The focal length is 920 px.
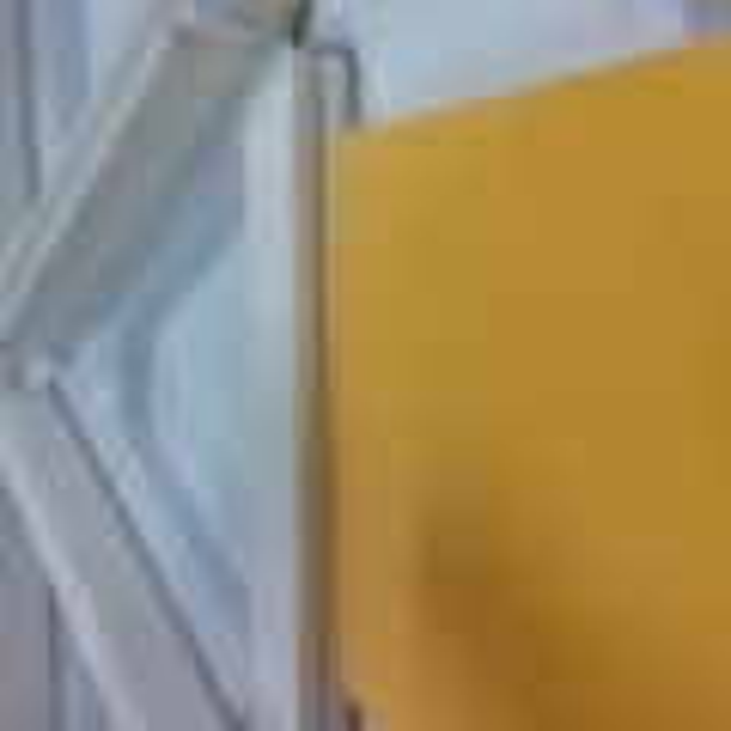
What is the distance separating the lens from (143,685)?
12.6cm

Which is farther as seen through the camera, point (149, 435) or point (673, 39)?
point (149, 435)

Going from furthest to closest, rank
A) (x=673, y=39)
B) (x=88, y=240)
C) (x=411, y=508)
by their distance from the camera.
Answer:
(x=88, y=240) → (x=411, y=508) → (x=673, y=39)

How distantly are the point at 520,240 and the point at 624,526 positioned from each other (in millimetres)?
23

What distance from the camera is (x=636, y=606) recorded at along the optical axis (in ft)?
0.198

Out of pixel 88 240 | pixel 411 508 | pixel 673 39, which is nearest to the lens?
pixel 673 39

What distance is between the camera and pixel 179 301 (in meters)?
0.135

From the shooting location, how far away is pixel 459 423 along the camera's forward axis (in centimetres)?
7.9

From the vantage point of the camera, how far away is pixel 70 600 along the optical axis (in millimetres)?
134

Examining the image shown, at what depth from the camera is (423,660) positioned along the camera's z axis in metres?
0.087

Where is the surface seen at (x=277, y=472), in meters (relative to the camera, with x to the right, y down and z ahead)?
(-0.013, 0.009, 0.103)

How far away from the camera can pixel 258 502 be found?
107 mm

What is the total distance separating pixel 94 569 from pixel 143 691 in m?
0.021

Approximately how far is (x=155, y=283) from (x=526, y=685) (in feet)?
0.294

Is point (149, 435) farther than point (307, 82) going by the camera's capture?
Yes

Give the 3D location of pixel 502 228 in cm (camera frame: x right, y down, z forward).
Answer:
(0.8, -1.3, 7.2)

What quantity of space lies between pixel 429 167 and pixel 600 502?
3.5 cm

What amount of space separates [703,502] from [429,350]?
0.033 meters

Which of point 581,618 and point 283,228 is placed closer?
point 581,618

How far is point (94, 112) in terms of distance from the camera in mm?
113

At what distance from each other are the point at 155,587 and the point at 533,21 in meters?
0.096

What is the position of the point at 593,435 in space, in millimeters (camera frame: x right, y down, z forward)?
(14, 3, 63)

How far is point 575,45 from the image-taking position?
0.072 meters
